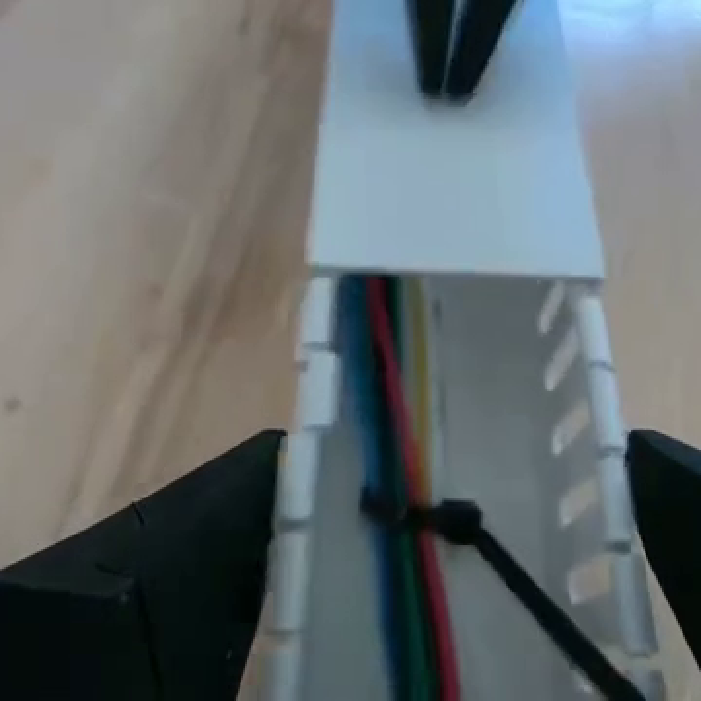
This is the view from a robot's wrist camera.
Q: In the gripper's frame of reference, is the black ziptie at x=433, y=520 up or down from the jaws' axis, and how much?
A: down by 0.022 meters
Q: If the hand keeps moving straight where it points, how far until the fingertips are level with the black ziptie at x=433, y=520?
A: 0.016 meters
